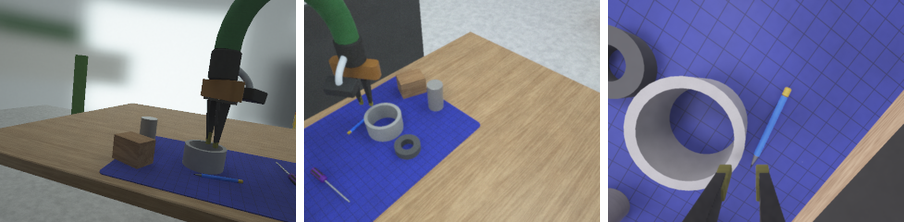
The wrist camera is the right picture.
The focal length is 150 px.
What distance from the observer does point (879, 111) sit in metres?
0.165

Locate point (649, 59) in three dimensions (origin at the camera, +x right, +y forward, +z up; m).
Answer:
(-0.100, 0.142, 0.049)

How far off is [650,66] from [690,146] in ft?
0.297

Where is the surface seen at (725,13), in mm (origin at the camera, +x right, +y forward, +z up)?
(-29, 144, 94)

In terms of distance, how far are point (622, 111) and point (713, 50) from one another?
11.7 cm

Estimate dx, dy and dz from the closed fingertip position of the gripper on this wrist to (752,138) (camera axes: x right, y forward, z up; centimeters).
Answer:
(0.5, 6.2, 1.0)

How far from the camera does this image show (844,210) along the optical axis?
1.639 feet

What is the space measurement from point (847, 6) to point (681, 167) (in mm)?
220

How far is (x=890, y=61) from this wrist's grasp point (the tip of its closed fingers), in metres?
0.182

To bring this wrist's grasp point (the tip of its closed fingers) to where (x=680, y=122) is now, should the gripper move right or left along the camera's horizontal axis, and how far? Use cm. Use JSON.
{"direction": "left", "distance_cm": 7.3}

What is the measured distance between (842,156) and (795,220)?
102mm

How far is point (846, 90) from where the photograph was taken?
16.0 centimetres

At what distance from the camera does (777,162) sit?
6.85 inches

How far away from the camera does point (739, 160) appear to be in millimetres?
121

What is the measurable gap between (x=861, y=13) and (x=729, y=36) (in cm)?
13.1

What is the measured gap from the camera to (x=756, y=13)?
145mm

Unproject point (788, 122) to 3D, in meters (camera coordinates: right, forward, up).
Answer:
(0.036, 0.166, -0.012)

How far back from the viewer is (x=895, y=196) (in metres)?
0.408

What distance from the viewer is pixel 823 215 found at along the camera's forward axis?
0.550 meters

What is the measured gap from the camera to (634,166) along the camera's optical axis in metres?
0.171

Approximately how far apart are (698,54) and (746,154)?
119 mm
